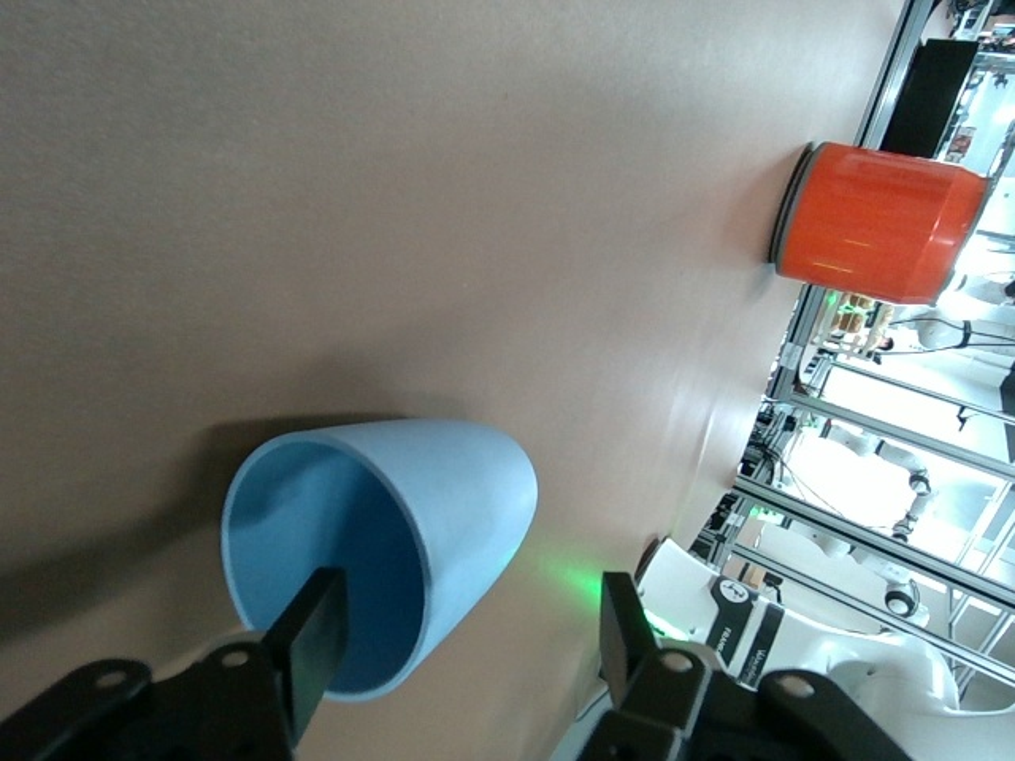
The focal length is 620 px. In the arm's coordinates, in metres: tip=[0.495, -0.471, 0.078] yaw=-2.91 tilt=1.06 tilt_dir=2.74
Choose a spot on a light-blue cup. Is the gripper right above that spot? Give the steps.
Light-blue cup: pixel (421, 506)
Spot straight below the gripper: (449, 604)
Gap right in the picture ≈ 0.003 m
Gap up in the picture ≈ 0.031 m
Picture right, in the arm's axes = (cos(yaw), sin(yaw)) = (cos(-2.91), sin(-2.91)) = (-0.973, -0.230)
Picture up, in the arm's axes = (-sin(yaw), cos(yaw)) = (0.230, -0.973)
Move = gap right × picture right + gap up × picture up = 0.003 × (-0.973, -0.230) + 0.031 × (0.230, -0.973) = (0.004, -0.031) m
Goal = tip + move = (0.495, -0.471) + (0.004, -0.031) = (0.499, -0.502) m
Length of the move = √(0.004² + (-0.031)²) = 0.031 m
Lined up (within 0.02 m)? 0.031 ≥ 0.02, so no
